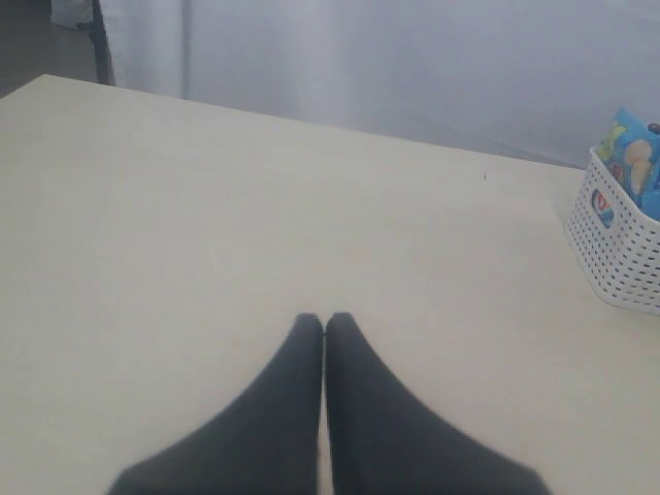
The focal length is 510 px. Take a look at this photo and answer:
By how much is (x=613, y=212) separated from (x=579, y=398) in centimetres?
18.8

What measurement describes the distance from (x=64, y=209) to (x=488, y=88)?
0.663m

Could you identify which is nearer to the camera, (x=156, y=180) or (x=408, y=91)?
(x=156, y=180)

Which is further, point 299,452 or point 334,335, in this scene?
point 334,335

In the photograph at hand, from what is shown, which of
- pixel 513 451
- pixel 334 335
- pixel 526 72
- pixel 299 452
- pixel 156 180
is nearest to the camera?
pixel 299 452

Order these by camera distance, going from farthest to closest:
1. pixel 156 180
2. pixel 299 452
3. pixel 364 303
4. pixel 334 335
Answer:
1. pixel 156 180
2. pixel 364 303
3. pixel 334 335
4. pixel 299 452

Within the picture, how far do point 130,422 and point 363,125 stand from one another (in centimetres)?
69.2

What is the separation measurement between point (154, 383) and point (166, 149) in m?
0.326

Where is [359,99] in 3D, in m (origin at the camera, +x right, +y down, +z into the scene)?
(0.055, -0.216, 0.880)

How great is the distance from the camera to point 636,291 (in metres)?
0.462

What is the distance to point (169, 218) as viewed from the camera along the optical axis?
1.556 feet

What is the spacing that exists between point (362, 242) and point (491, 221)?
0.545 ft

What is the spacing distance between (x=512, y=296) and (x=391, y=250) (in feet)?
0.379

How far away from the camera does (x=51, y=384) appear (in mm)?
314

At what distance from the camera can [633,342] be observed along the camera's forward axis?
0.432 m

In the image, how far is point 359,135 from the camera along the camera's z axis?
2.302 feet

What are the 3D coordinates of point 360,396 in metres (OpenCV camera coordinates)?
(0.005, 0.026, 0.077)

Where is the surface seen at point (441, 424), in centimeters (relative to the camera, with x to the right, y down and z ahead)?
(1.5, 2.6, 6.7)

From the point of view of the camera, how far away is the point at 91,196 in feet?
1.581

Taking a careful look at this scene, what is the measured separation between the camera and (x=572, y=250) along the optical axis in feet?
1.770

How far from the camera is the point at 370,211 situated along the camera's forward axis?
540 millimetres

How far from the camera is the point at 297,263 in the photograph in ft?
1.470

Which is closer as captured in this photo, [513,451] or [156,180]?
[513,451]
